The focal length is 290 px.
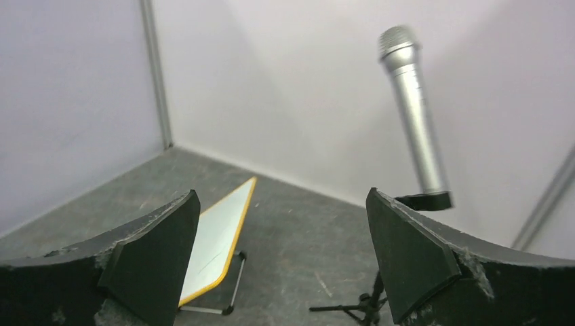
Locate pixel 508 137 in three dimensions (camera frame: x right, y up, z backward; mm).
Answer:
(499, 59, -652)

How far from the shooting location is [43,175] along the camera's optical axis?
813 mm

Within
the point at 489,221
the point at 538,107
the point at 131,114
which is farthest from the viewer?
the point at 131,114

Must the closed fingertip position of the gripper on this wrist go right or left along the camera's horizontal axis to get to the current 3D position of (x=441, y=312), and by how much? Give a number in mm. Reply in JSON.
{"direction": "right", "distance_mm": 44}

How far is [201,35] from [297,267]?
0.74 meters

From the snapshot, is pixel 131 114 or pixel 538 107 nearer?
pixel 538 107

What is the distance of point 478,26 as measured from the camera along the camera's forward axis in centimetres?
59.5

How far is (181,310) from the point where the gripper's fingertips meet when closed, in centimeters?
53.2

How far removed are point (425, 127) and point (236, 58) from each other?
68.0cm

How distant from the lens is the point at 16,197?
0.77 meters

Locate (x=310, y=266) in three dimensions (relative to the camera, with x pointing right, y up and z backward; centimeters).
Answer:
(5.7, -23.5, -67.2)

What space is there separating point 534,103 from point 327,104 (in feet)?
1.50

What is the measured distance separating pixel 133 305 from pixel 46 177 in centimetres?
97.3

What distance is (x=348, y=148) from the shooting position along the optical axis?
843mm

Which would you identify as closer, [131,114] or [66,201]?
[66,201]

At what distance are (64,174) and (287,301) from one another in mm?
757

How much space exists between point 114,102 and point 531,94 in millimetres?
1120

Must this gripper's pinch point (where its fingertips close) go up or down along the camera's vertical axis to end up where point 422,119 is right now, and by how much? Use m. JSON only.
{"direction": "up", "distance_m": 0.071}

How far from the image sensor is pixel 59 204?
0.86 meters

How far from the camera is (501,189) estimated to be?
703 millimetres

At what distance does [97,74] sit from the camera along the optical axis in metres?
0.87

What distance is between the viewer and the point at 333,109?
81.5 cm

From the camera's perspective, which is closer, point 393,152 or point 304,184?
point 393,152

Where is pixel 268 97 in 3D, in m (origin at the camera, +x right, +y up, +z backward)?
(-0.052, 0.202, -0.893)

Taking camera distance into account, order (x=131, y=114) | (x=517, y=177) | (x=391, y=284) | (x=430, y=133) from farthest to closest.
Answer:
(x=131, y=114), (x=517, y=177), (x=430, y=133), (x=391, y=284)

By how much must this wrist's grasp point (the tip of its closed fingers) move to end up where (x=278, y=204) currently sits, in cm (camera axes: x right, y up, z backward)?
(-2.1, -10.1, -71.4)

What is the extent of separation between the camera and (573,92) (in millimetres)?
571
